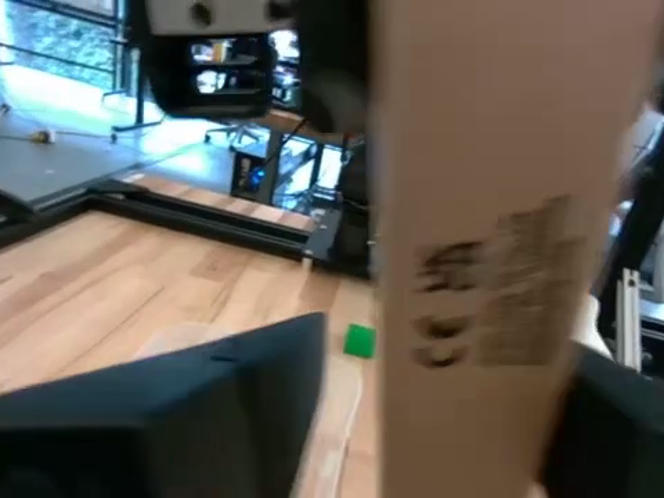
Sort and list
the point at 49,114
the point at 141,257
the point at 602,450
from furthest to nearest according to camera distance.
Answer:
the point at 49,114, the point at 141,257, the point at 602,450

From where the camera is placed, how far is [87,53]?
4.085m

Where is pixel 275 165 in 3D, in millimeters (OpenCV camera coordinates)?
(-235, -358, 1946)

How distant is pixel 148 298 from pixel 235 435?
46.1 centimetres

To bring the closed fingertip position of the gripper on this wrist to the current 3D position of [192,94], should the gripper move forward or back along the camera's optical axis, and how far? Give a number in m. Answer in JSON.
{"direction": "forward", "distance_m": 0.030}

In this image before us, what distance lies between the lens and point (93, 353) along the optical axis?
39.2 cm

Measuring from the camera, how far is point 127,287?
1.619ft

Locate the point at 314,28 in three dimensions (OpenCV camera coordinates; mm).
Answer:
(-4, -52, 106)

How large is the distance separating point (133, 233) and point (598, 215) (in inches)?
24.64

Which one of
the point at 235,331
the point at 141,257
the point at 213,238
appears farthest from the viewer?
the point at 213,238

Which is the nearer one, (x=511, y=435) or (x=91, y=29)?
(x=511, y=435)

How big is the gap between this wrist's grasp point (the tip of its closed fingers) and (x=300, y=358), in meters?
0.035

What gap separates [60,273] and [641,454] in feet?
1.777

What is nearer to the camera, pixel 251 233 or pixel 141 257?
pixel 141 257

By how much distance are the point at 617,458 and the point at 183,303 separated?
469 millimetres

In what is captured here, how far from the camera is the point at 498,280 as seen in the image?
5.9 cm

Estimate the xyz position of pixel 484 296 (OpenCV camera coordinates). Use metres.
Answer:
(0.021, 0.007, 0.061)

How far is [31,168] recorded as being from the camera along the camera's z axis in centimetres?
282.1

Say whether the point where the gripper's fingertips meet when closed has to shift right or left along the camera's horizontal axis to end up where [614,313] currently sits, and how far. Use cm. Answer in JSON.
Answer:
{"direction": "right", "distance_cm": 36.0}

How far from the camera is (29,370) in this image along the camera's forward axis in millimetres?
361

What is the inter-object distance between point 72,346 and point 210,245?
0.817ft

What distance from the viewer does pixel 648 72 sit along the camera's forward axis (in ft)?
0.154

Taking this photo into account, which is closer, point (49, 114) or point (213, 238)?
point (213, 238)

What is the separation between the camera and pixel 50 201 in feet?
1.925

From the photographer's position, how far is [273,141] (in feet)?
6.090

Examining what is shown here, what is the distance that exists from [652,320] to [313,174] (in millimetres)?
2462

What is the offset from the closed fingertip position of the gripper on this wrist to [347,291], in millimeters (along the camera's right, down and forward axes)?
(2, 35, 475)
